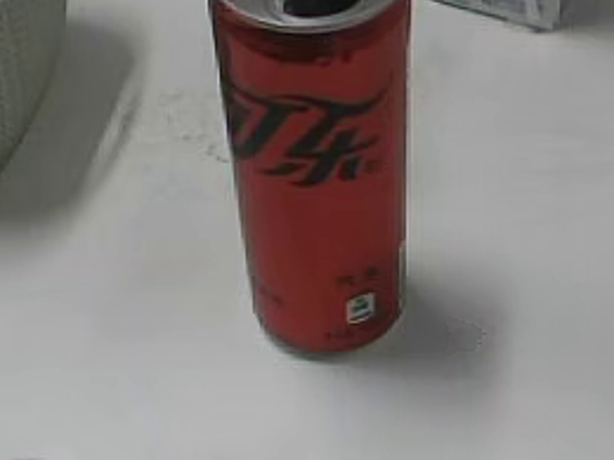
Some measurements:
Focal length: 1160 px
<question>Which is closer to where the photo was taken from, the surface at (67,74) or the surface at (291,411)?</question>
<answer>the surface at (291,411)</answer>
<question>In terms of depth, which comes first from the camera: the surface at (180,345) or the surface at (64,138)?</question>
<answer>the surface at (180,345)</answer>
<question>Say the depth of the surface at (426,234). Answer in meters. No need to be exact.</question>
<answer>0.46 meters</answer>
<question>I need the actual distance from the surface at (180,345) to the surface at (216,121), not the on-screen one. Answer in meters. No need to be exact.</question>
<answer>0.13 meters</answer>
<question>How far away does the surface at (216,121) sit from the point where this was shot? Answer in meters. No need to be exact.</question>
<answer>0.52 meters</answer>
